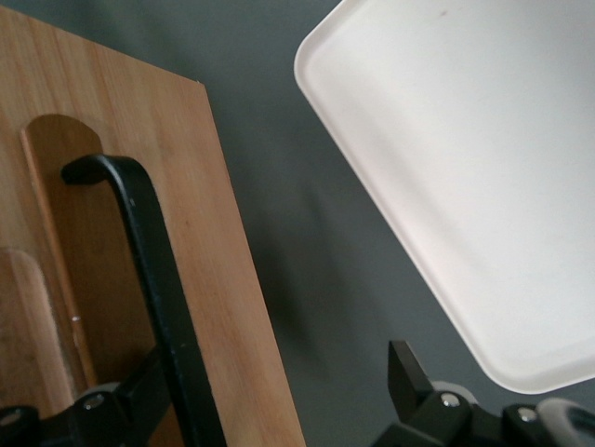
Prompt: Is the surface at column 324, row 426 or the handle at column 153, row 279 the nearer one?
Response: The handle at column 153, row 279

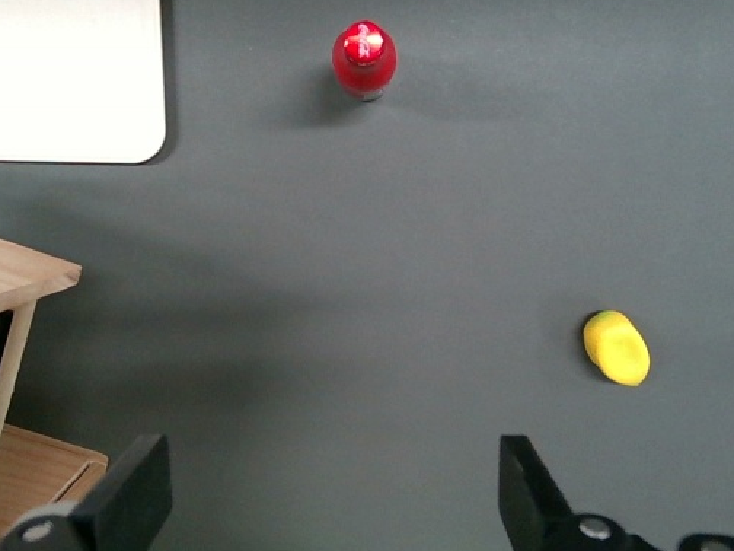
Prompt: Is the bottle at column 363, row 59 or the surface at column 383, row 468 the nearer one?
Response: The bottle at column 363, row 59

